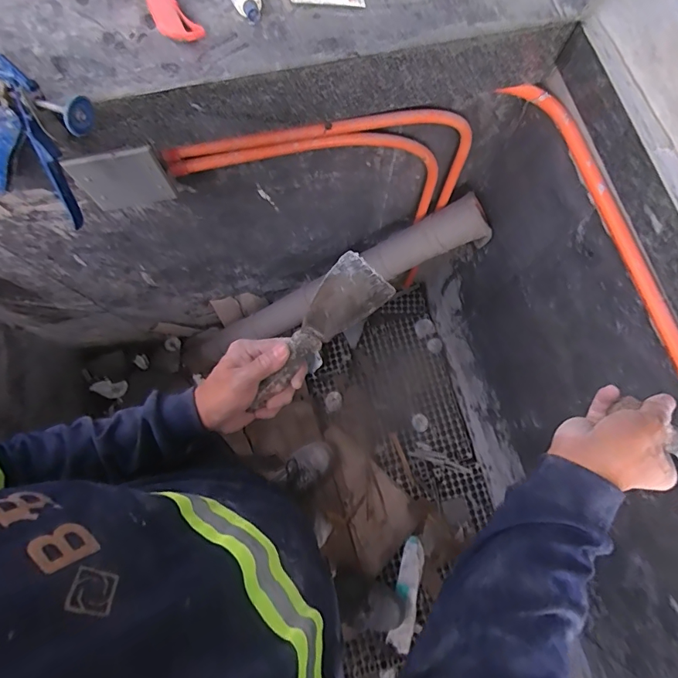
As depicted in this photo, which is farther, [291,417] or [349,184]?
[291,417]

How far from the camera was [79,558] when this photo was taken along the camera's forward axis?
23.5 cm

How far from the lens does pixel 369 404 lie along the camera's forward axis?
1.604m

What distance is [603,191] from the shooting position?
562 mm

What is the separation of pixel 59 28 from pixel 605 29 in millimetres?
689

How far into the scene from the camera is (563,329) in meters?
0.793

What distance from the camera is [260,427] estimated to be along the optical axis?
1493 millimetres

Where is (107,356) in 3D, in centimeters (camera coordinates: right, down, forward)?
(-81.8, 5.5, 152.7)

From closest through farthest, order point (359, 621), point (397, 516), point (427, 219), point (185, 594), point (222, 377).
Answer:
point (185, 594) → point (222, 377) → point (427, 219) → point (359, 621) → point (397, 516)

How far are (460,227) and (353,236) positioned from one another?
0.988ft

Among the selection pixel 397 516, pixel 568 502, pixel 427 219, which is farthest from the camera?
pixel 397 516

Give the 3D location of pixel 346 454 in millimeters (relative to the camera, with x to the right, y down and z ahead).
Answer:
(27, 392, 1524)

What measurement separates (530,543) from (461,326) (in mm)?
1061

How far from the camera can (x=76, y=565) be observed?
9.08 inches

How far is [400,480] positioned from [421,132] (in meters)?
1.118

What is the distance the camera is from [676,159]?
483 mm

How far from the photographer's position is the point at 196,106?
0.515 m

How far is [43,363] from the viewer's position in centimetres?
143.9

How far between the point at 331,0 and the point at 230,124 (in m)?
0.202

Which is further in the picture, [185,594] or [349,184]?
[349,184]

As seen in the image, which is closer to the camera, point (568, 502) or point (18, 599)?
point (18, 599)

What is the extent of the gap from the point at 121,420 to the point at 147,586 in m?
0.225

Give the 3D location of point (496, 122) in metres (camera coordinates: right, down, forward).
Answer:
(0.290, -0.400, 0.760)
